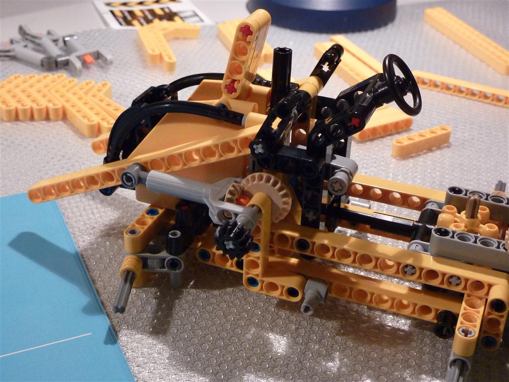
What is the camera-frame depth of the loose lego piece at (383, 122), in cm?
43.5
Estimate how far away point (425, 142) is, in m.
0.41
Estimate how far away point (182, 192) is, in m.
0.28
